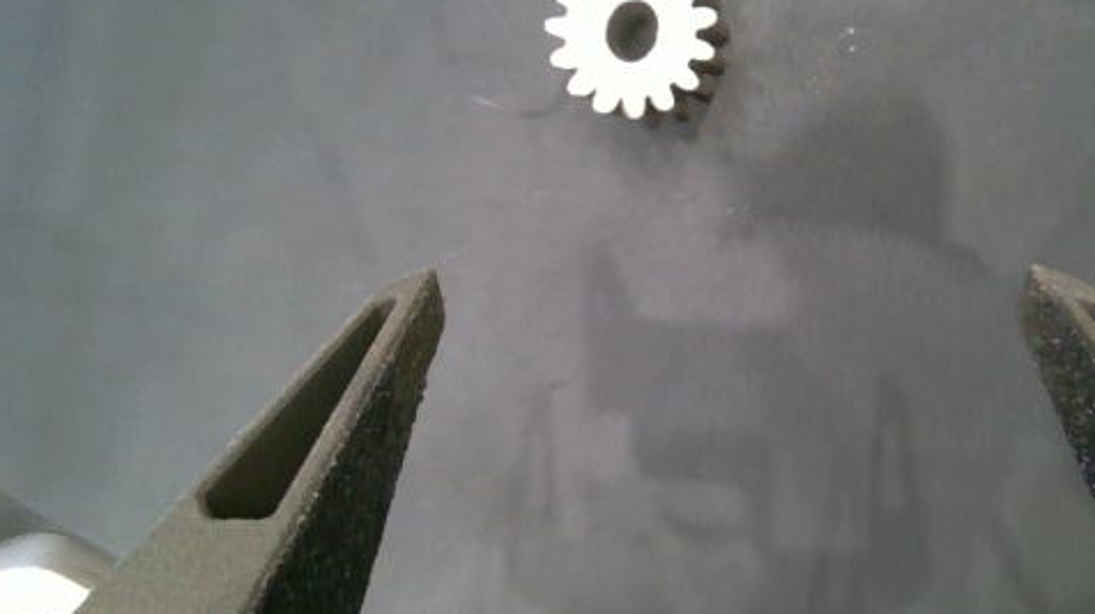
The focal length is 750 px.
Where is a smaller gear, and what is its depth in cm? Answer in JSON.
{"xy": [642, 28], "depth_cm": 19.0}
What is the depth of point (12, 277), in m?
0.276
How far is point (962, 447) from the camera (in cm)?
21.2
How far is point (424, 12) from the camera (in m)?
0.218
